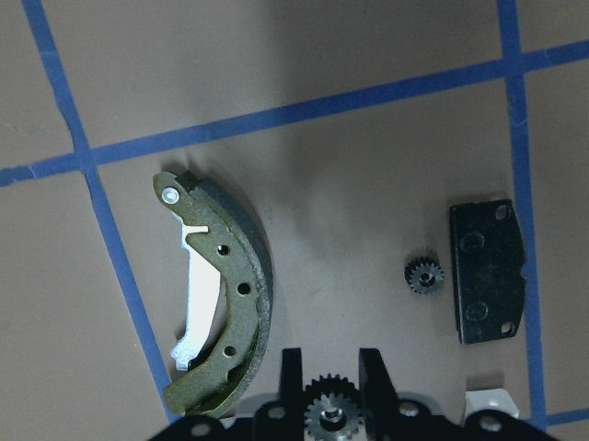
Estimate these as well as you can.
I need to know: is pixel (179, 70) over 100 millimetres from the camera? yep
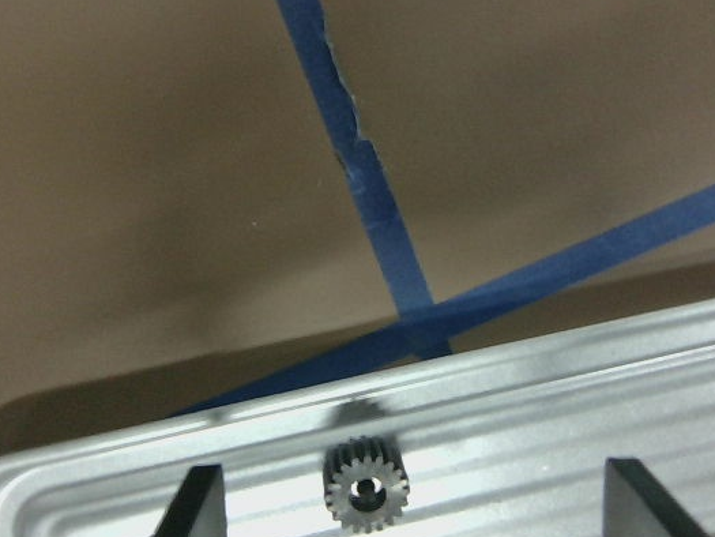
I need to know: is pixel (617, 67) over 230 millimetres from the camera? nope
